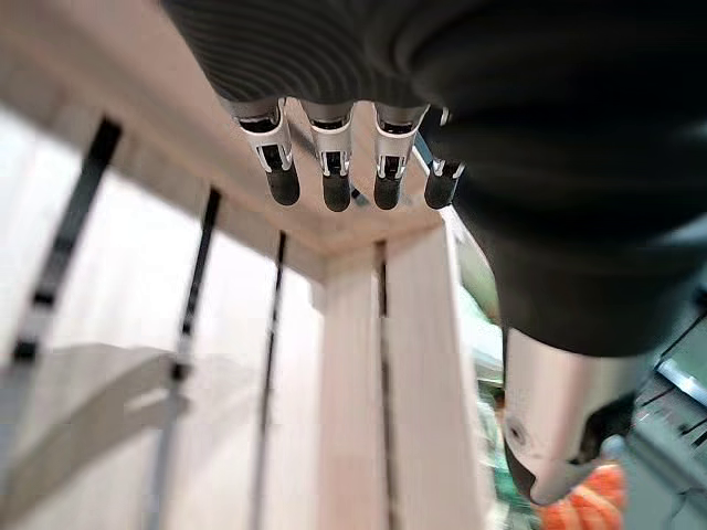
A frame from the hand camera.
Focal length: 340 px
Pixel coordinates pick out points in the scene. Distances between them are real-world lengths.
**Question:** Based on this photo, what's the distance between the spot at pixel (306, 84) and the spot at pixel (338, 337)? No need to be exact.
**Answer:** roughly 26cm

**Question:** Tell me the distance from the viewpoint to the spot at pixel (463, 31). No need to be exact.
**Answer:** It's 4cm away.

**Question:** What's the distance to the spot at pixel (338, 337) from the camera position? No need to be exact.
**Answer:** It's 32cm away.

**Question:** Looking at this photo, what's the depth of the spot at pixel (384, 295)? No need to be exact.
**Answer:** It's 33cm away.

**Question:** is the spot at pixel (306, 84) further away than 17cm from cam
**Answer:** Nope.

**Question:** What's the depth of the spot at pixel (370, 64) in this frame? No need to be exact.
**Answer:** About 6cm from the camera.

